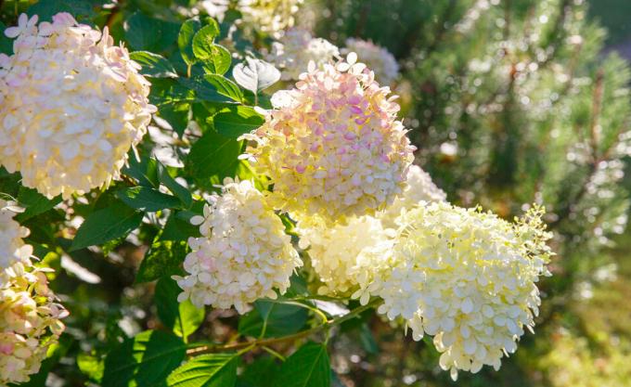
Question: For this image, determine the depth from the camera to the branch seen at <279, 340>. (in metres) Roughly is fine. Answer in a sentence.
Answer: The z-distance from the camera to the branch seen at <279, 340> is 0.95 m.

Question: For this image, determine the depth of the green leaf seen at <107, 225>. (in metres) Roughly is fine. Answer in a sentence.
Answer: The z-distance from the camera to the green leaf seen at <107, 225> is 0.84 m.

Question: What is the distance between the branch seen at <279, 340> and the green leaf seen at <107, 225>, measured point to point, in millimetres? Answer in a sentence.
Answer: The 3D distance between the branch seen at <279, 340> and the green leaf seen at <107, 225> comes to 203 mm.

